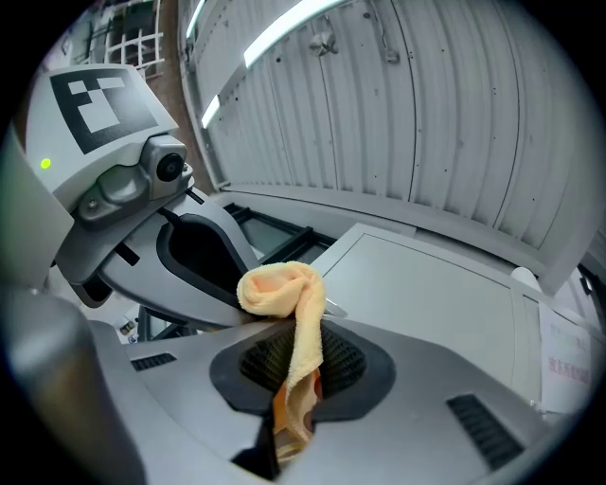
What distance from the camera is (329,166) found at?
1.434m

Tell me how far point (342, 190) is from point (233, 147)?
2.775 m

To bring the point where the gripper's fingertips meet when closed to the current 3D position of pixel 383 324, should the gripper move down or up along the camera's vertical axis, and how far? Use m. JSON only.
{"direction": "down", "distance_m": 0.031}

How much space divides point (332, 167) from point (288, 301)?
1.585 metres

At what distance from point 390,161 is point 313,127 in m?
0.863

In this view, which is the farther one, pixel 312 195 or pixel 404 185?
pixel 312 195

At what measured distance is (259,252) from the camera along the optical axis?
1.744 meters

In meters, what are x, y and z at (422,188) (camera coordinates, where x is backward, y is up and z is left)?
(-0.919, 0.440, -0.925)

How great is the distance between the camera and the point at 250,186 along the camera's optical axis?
291.2 cm

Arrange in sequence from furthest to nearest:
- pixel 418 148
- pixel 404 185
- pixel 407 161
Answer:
pixel 404 185
pixel 407 161
pixel 418 148

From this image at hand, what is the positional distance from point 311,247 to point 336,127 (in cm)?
128.9

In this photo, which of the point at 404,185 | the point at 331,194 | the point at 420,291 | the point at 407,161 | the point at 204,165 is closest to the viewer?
the point at 420,291

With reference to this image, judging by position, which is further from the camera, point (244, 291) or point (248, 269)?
point (248, 269)

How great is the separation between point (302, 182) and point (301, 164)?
9.65 inches

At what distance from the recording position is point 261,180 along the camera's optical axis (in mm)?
2539

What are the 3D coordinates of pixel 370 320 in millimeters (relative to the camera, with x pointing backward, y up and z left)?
(-134, -82, -68)

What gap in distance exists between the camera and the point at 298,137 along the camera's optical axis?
146.9 cm

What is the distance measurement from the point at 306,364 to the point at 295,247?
5.008 ft

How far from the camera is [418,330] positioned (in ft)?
0.363

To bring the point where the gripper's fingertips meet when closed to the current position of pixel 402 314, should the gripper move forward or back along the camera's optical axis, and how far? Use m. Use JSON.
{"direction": "forward", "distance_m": 0.023}

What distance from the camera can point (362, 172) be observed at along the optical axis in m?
1.230

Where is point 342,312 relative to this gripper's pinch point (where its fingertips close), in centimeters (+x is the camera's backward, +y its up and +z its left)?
(-4.1, -2.3, -4.6)

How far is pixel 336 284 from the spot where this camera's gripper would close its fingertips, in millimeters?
87

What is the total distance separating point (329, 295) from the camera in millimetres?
169

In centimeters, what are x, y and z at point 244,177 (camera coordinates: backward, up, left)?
(-298.5, 150.9, 142.1)

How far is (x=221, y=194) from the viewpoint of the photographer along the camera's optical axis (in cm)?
351.8
